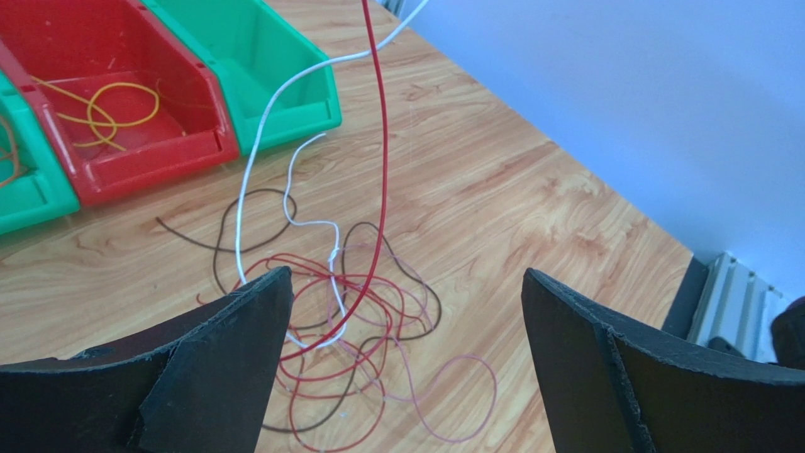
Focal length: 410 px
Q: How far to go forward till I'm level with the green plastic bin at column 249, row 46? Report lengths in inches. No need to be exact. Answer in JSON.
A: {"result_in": 15}
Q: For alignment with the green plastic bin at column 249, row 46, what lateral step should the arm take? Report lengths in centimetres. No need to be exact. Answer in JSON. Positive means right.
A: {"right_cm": -18}
